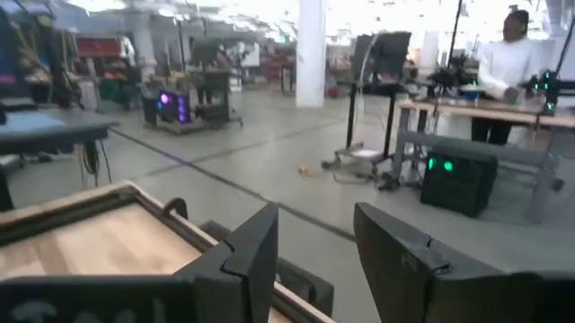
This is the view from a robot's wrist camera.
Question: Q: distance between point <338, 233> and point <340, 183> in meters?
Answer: I'd say 0.94 m.

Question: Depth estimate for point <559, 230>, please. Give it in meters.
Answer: 2.21 m or so.

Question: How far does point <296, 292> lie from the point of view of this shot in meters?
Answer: Estimated at 0.85 m.

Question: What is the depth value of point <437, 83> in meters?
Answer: I'd say 2.80 m.

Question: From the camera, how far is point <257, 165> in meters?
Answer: It's roughly 3.54 m from the lens.

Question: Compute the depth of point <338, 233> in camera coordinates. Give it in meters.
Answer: Point <338, 233> sits about 2.25 m away.

